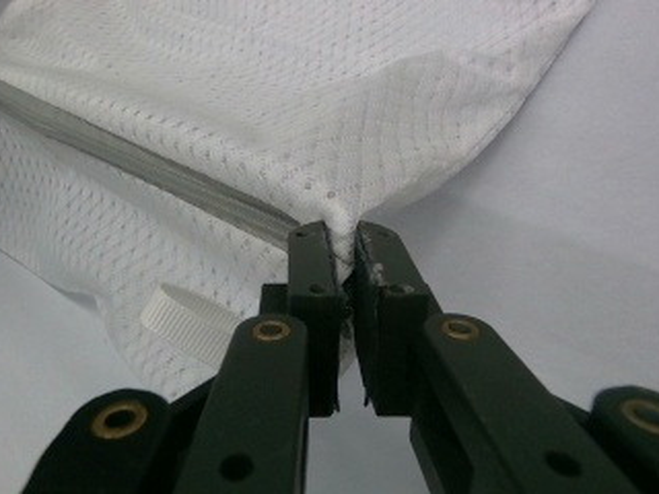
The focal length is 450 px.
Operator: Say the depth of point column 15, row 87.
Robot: 203 millimeters
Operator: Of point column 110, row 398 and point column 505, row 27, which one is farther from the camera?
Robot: Point column 505, row 27
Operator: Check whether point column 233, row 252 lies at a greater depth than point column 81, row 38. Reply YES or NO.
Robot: NO
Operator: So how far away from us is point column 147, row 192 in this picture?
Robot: 176 millimeters
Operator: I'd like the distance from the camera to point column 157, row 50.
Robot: 228 millimeters
